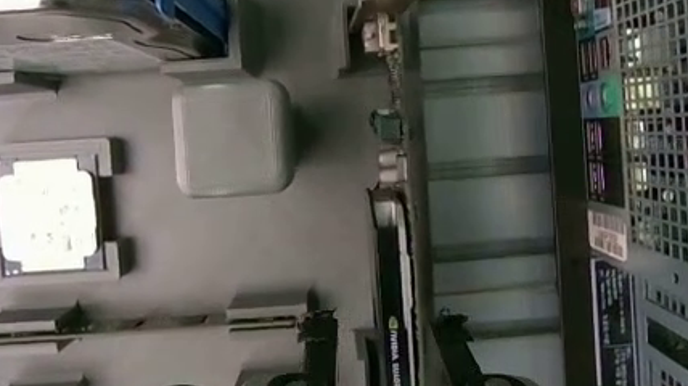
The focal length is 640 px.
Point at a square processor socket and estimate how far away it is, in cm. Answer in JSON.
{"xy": [52, 184], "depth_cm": 28.1}
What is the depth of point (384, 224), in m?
0.223
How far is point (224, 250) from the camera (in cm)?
29.5
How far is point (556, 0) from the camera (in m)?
0.284
